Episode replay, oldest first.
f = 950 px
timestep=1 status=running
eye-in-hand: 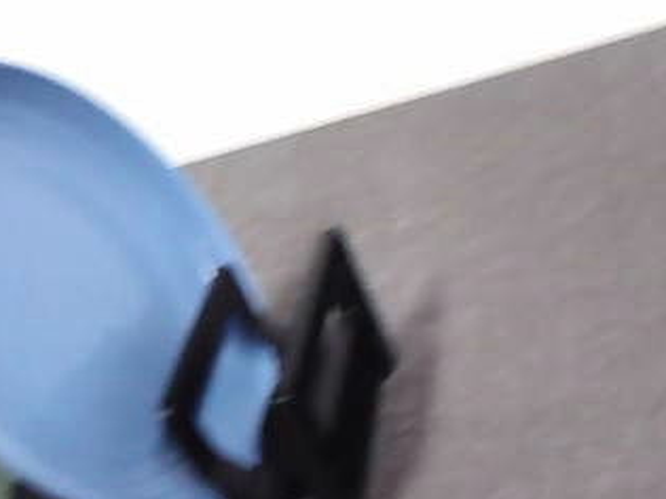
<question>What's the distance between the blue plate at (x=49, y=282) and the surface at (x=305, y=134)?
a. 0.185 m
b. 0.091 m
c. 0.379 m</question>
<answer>c. 0.379 m</answer>
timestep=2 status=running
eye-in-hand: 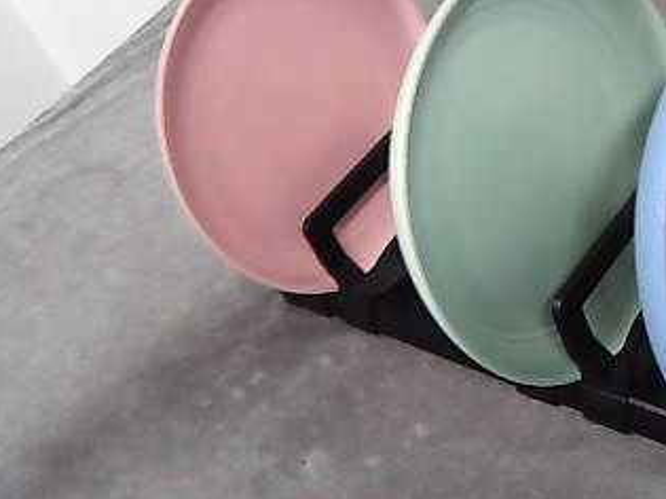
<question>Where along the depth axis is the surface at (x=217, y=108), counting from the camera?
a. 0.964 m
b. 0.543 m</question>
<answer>b. 0.543 m</answer>
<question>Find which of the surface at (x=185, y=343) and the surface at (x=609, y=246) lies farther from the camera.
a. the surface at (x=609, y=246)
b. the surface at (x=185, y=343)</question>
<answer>b. the surface at (x=185, y=343)</answer>
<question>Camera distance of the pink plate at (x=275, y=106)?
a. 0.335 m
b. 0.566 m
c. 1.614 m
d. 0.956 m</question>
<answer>b. 0.566 m</answer>
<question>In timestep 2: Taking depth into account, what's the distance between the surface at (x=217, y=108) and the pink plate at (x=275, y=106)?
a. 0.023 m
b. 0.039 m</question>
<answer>b. 0.039 m</answer>
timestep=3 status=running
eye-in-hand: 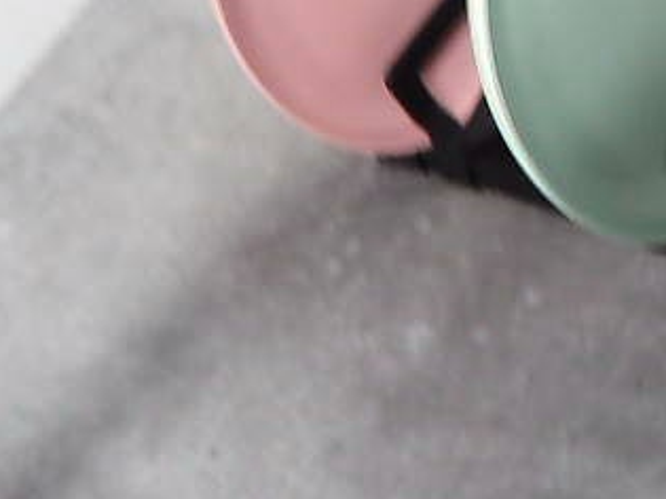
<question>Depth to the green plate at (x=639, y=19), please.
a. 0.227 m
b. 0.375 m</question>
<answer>b. 0.375 m</answer>
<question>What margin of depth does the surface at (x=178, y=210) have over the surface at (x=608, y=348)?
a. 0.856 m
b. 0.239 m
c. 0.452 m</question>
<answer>b. 0.239 m</answer>
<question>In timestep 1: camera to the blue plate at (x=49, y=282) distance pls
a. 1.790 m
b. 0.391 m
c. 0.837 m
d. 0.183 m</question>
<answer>b. 0.391 m</answer>
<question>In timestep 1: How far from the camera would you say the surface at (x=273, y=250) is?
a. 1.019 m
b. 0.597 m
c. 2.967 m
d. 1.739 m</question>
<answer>b. 0.597 m</answer>
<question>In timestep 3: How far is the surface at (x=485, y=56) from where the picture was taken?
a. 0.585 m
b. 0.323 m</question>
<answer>b. 0.323 m</answer>
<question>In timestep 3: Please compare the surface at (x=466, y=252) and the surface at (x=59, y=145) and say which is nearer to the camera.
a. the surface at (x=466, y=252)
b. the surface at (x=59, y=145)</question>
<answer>a. the surface at (x=466, y=252)</answer>
